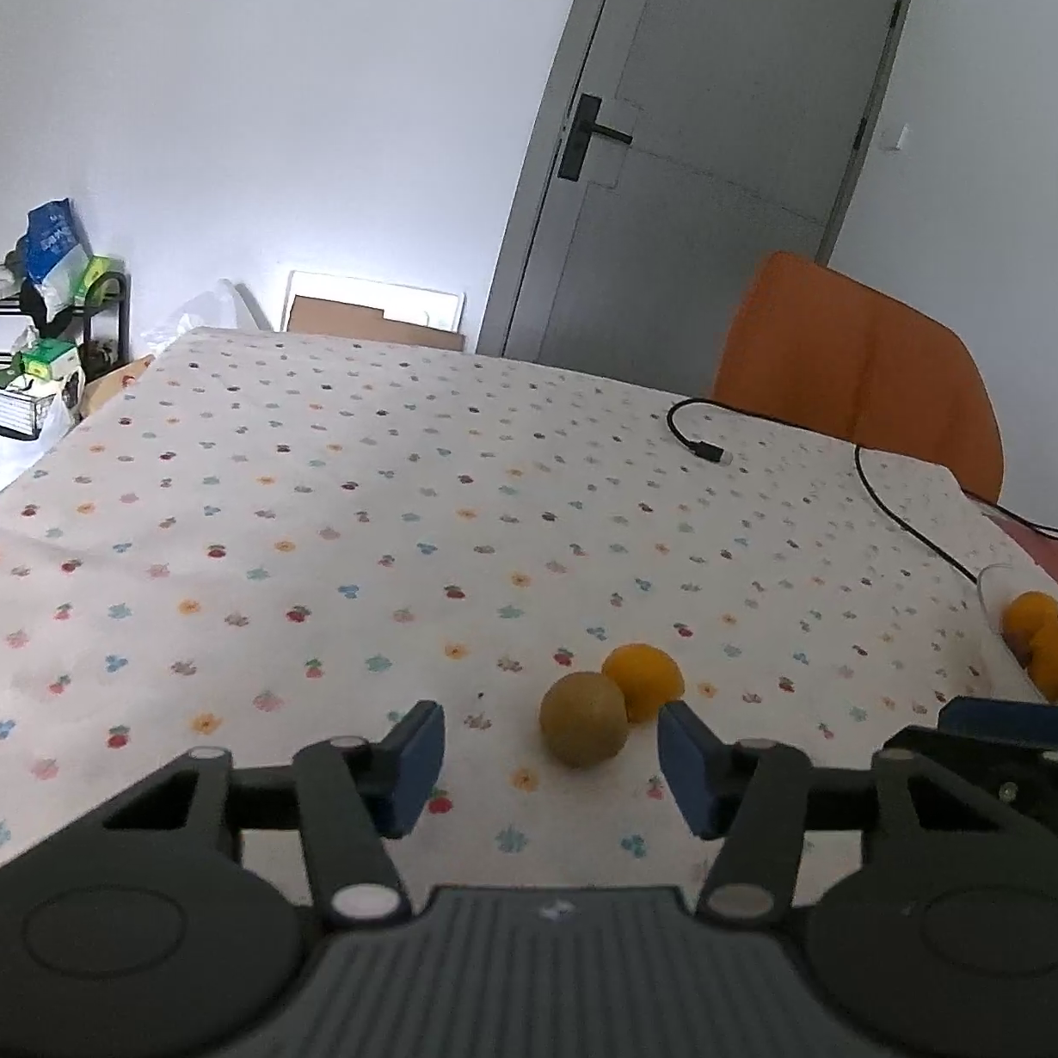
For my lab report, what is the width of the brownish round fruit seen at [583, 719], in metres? 0.024 metres
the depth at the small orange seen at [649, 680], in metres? 0.189 metres
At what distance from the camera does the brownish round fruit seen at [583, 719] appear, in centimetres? 16.8 centimetres
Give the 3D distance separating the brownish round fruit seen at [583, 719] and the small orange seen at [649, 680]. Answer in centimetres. 3.0 centimetres
